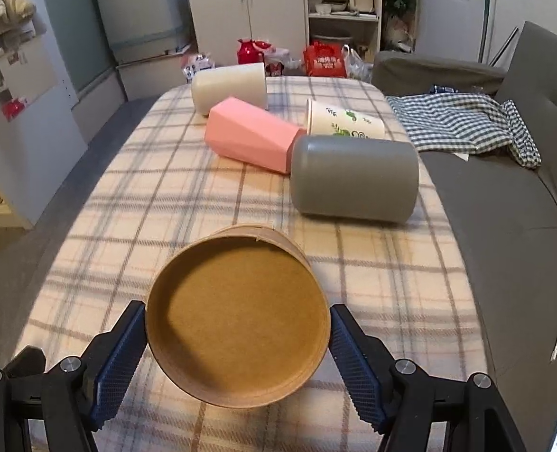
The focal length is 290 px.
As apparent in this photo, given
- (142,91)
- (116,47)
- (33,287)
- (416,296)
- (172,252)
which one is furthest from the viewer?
(142,91)

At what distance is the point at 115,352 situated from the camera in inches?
2.92

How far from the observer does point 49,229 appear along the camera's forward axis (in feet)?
3.090

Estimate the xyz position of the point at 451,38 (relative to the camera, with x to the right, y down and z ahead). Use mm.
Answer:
(1018, -1035, 1173)

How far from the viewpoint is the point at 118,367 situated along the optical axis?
0.074m

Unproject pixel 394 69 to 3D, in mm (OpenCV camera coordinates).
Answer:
(413, -526, 839)

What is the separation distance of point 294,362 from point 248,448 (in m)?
0.088

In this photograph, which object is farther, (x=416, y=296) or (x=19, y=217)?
(x=19, y=217)

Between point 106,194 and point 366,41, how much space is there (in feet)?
6.664

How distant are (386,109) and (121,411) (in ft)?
1.583

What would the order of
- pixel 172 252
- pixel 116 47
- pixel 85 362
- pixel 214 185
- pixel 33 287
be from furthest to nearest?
pixel 116 47 > pixel 33 287 > pixel 214 185 > pixel 172 252 > pixel 85 362

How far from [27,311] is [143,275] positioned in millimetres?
906

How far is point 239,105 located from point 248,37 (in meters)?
1.623

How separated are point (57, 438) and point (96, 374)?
0.026 m

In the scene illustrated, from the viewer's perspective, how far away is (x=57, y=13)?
88.3cm

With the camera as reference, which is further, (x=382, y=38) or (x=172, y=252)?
(x=382, y=38)

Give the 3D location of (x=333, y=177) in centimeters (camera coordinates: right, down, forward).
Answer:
(4.3, -3.7, 22.1)

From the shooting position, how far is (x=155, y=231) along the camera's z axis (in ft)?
0.834

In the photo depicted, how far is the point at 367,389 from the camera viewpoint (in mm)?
75

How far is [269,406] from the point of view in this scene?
0.160 m

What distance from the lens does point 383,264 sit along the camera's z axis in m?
0.228

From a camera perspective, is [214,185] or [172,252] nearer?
[172,252]

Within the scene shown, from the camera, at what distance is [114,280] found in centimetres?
21.9
